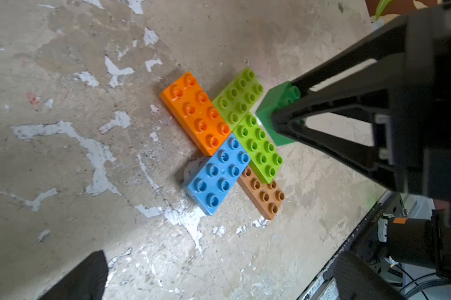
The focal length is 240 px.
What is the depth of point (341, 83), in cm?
11.9
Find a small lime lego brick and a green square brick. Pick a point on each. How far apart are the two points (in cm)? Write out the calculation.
Small lime lego brick: pixel (235, 100), depth ≈ 22.5 cm
Green square brick: pixel (265, 158), depth ≈ 23.1 cm
Gap across the image ≈ 6.1 cm
Depth gap = 23.1 - 22.5 = 0.6 cm
Straight-line distance = sqrt(gap across the image^2 + depth gap^2) = sqrt(6.1^2 + 0.6^2) = 6.1 cm
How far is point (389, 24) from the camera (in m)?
0.13
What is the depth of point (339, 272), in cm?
9.4
